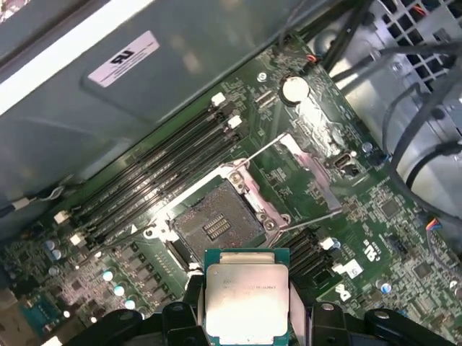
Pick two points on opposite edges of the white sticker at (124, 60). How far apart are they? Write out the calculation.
Actual span ~ 3.0 cm
Edge pixels: (96, 82), (155, 37)
Apparent span = sqrt((155 - 96)**2 + (82 - 37)**2) = 74 px
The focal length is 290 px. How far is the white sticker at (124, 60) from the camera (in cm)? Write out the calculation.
Distance = focal length * actual span / apparent span = 290 * 3.0 / 74 = 11.8 cm
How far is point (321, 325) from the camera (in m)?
0.10
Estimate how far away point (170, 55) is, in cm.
14.0
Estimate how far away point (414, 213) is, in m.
0.23
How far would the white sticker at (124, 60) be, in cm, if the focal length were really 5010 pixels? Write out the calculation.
Distance = focal length * actual span / apparent span = 5010 * 3.0 / 74 = 203.1 cm
